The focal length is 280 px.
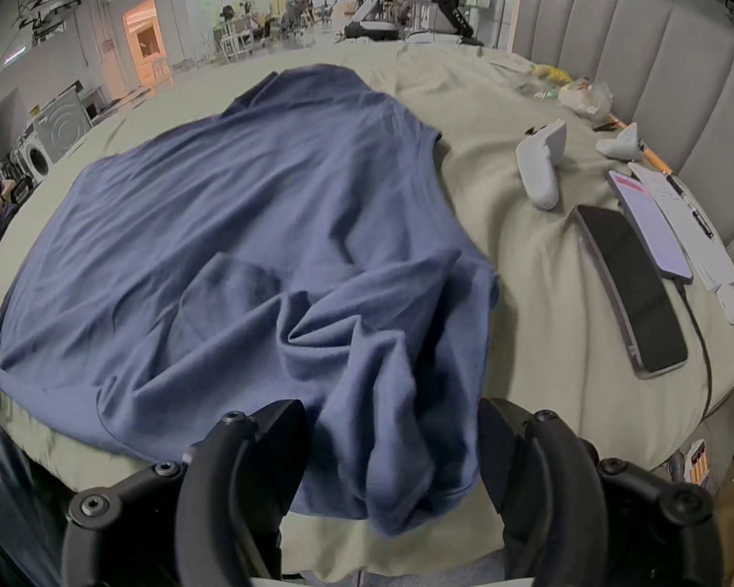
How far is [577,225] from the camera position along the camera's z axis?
0.193 meters

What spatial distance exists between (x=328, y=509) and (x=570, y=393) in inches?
6.09

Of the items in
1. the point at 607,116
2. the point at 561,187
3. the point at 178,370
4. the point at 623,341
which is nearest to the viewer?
the point at 623,341

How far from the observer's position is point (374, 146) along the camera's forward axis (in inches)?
10.11

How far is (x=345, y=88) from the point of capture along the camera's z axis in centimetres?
34.3

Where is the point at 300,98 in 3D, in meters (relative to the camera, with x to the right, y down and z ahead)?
(-0.102, -0.279, 0.327)

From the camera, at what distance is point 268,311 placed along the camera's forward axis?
0.200m

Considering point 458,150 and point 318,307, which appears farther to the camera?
point 458,150

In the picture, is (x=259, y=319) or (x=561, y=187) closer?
(x=259, y=319)

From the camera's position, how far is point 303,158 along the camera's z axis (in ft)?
0.836

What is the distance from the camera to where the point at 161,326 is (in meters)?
0.159

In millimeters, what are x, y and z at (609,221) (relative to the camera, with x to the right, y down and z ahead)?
(227, -67, 185)

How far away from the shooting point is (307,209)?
210mm

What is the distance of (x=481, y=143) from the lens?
0.260 meters

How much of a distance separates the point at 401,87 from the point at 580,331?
0.433 meters

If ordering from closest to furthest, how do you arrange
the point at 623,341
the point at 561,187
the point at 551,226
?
1. the point at 623,341
2. the point at 551,226
3. the point at 561,187

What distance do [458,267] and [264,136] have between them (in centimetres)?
27.8

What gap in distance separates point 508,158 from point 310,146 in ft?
0.706

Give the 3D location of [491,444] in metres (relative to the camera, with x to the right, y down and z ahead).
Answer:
(0.059, 0.074, 0.112)

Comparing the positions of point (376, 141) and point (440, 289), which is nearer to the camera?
point (440, 289)

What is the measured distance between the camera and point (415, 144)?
0.254 meters

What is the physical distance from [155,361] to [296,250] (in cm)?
12.7

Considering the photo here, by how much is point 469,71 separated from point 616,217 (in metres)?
0.476
